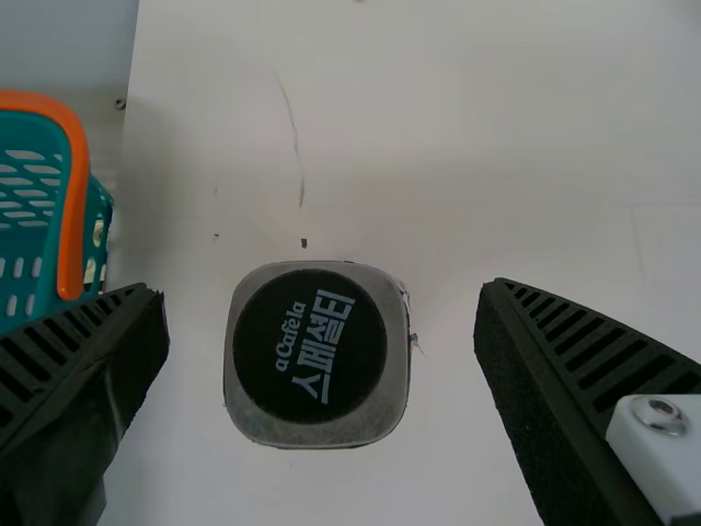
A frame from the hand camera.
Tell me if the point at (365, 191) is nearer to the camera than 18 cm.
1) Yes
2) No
2

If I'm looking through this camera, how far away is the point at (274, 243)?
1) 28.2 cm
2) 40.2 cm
1

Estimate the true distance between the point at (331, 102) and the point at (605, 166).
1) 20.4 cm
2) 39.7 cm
1

